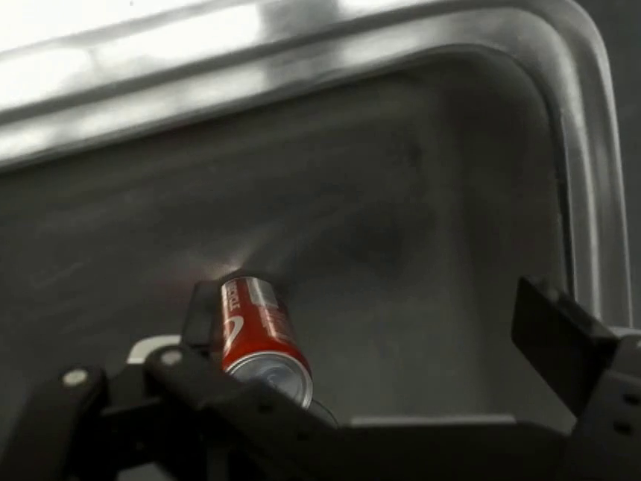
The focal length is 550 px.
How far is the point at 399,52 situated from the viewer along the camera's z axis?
0.245 metres

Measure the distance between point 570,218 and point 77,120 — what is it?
0.767 ft

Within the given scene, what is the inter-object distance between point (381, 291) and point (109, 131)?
24.6 centimetres

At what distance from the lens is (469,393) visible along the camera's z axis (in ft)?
1.485

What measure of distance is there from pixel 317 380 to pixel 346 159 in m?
0.171

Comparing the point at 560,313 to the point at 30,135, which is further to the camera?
the point at 30,135

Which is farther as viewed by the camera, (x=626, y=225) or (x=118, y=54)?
(x=626, y=225)

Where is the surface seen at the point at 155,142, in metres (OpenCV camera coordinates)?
(-0.105, -0.062, 0.340)

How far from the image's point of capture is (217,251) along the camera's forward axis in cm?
37.0

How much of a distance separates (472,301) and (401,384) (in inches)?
3.35

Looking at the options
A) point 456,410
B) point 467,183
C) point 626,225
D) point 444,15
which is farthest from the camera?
point 456,410

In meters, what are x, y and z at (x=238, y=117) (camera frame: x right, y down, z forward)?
(-0.052, -0.079, 0.347)

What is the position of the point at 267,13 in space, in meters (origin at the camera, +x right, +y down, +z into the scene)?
(-0.022, -0.094, 0.226)

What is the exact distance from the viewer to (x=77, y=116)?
0.696ft

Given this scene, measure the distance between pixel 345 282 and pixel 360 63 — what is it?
19.1cm

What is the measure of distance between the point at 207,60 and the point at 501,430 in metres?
0.178

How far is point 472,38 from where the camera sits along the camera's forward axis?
0.249m

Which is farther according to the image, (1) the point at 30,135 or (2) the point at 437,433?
(1) the point at 30,135

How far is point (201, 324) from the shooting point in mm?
131

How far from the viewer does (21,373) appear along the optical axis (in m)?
0.361

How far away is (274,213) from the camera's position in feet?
1.219

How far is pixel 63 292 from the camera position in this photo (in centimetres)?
35.3

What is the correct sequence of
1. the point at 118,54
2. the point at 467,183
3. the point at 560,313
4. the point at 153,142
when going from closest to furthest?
the point at 560,313 < the point at 118,54 < the point at 153,142 < the point at 467,183
